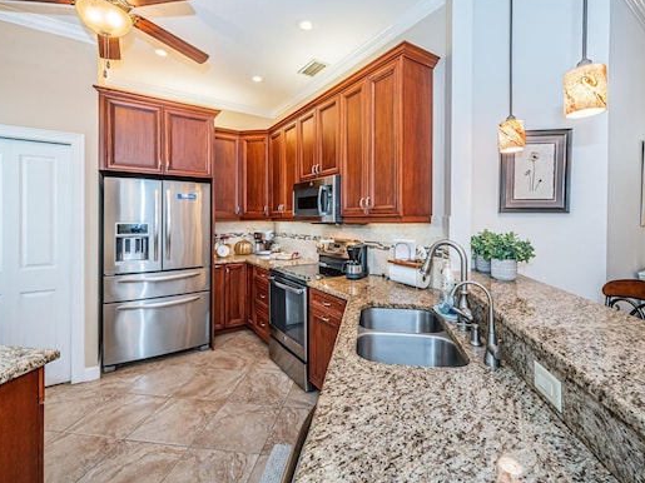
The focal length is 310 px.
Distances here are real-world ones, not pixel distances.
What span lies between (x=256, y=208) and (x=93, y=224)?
6.14ft

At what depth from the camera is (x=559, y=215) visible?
7.56 ft

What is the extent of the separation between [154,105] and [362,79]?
6.82 feet

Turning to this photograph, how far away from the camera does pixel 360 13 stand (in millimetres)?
2496

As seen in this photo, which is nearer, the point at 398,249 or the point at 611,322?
the point at 611,322

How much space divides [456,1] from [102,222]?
11.1ft

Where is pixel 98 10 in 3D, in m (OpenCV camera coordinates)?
(-1.31, -1.36, 1.83)

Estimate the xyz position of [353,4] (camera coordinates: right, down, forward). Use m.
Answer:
(0.25, -1.85, 2.40)

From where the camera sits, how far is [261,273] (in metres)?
3.69

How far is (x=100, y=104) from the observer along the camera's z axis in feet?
9.33

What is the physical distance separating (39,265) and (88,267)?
13.2 inches

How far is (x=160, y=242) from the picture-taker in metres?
3.10

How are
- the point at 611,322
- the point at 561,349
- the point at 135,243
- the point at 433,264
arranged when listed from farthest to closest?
the point at 135,243 → the point at 433,264 → the point at 611,322 → the point at 561,349

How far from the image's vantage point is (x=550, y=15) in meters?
2.24

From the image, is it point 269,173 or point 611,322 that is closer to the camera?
point 611,322

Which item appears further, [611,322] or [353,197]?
[353,197]

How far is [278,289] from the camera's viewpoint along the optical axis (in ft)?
10.0

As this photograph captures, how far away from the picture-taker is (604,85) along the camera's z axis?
1571 millimetres

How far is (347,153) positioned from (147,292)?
7.64 ft

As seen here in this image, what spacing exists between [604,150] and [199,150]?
355 centimetres

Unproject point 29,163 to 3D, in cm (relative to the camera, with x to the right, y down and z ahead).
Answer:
(-242, -65, 260)

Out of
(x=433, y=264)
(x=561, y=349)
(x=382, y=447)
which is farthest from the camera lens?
(x=433, y=264)

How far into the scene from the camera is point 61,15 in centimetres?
254
